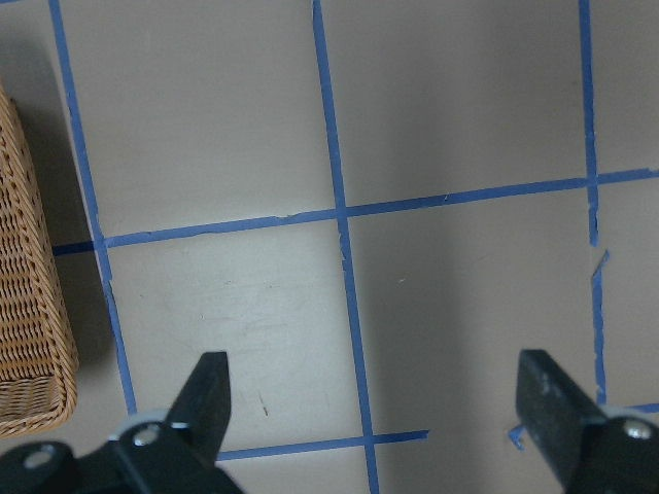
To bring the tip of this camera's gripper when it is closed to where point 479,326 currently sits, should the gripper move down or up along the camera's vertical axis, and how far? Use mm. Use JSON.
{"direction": "down", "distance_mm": 42}

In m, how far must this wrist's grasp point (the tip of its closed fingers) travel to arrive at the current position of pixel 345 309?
0.318

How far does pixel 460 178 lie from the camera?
1.494ft

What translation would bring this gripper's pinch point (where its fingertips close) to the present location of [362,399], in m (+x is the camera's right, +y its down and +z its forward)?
(0.014, 0.119, 0.331)

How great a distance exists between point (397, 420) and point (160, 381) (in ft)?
0.807

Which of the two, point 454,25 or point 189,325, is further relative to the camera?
point 189,325

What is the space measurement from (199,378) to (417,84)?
382 mm

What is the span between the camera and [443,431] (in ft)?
1.622

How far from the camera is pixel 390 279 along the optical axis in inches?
18.54

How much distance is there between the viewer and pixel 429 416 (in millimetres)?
492

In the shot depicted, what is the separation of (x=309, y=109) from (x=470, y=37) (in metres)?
0.159

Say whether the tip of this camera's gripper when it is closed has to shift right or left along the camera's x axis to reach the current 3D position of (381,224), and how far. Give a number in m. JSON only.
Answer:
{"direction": "right", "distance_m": 0.030}

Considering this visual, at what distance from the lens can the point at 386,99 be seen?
1.461 ft

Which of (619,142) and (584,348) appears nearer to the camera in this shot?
(619,142)

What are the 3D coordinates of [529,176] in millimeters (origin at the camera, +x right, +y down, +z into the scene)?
(181, -65, 454)

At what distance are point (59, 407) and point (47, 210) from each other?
0.185 meters

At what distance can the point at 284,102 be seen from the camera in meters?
0.447

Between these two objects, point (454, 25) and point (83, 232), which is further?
point (83, 232)

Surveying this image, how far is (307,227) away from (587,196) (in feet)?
0.879

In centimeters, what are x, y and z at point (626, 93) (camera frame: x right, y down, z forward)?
(26.6, -14.1, 44.2)

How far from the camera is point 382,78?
0.443 m

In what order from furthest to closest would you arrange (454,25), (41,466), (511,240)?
1. (511,240)
2. (454,25)
3. (41,466)

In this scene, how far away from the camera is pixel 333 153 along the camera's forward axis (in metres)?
0.453

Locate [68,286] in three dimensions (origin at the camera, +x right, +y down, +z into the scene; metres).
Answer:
(-0.267, 0.041, 0.476)

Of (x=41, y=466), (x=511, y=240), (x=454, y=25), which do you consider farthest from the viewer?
(x=511, y=240)

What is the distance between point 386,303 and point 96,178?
0.304 metres

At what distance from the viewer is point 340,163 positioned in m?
0.454
